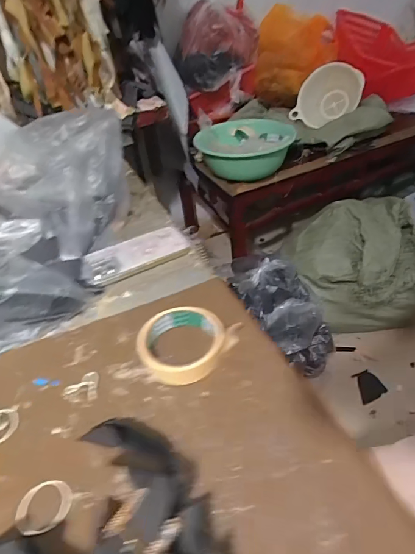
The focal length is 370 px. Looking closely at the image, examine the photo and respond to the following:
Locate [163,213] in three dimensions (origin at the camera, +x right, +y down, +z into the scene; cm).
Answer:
(-7.9, -11.5, 66.5)

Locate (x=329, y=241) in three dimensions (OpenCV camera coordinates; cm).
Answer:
(39.4, -11.6, 119.0)

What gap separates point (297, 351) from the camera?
3.634 ft

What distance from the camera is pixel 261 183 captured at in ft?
3.978

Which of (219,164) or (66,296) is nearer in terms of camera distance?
(66,296)

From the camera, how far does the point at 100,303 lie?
496mm

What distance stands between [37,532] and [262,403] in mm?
218

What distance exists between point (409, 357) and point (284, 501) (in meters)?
1.095

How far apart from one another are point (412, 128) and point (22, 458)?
155.4cm

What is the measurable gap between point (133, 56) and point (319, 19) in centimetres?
79.9

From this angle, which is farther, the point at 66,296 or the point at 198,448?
the point at 66,296

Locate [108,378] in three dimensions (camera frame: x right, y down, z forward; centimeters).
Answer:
(-10.8, 11.1, 39.9)

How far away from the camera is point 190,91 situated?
1346mm

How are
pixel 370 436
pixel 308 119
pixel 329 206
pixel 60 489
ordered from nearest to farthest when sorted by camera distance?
1. pixel 60 489
2. pixel 370 436
3. pixel 329 206
4. pixel 308 119

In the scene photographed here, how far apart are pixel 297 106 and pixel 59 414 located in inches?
54.81

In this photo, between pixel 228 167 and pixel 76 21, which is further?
pixel 228 167

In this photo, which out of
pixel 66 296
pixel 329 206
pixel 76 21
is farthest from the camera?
pixel 329 206

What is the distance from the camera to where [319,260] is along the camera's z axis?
117.6cm

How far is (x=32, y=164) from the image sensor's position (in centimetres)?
66.2

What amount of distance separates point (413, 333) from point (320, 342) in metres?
0.355

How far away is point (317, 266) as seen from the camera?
3.877 feet

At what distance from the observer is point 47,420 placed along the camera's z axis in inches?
14.63

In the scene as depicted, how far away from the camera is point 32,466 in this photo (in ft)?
1.109
